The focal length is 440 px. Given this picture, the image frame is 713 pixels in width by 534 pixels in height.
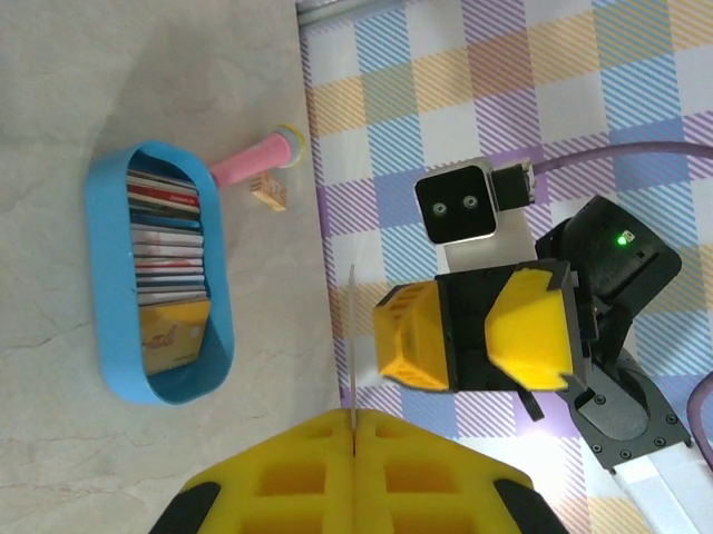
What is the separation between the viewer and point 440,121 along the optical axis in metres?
0.699

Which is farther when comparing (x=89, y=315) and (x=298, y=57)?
(x=298, y=57)

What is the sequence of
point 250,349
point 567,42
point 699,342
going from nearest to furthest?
point 250,349, point 699,342, point 567,42

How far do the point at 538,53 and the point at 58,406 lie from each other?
723 mm

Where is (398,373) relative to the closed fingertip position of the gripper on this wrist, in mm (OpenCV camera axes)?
(22, 15, 115)

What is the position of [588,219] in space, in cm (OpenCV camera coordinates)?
(15.8, -3.2, 28.8)

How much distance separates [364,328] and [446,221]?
1.689 feet

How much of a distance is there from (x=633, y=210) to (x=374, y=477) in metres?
0.688

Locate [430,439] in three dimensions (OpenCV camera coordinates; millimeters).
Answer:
(14, 30, 75)

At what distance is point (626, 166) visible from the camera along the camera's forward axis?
614 millimetres

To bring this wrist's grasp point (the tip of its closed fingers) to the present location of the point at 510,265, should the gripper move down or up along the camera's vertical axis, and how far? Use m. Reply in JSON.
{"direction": "up", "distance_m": 0.037}

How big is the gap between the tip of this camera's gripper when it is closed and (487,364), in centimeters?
16.6

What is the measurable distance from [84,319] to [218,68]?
31.5cm

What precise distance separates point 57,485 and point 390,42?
0.726 meters

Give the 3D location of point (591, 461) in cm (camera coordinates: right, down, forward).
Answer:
(35.5, 28.5, 63.8)

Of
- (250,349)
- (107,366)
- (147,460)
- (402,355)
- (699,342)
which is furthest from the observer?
(699,342)

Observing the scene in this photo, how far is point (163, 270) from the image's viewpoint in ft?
1.066

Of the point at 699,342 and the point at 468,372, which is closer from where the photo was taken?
the point at 468,372

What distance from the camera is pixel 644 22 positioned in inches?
23.68

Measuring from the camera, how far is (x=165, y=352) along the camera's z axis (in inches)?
13.11

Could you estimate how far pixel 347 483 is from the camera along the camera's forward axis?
6.2 cm

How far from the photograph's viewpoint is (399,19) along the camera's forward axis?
2.344ft

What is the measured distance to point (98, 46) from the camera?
1.069 ft

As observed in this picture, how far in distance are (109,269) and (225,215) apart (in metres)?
0.182

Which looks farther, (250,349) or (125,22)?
(250,349)

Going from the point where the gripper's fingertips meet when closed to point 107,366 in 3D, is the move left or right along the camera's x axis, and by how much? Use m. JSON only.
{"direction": "left", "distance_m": 0.161}

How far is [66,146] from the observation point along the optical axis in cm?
29.2
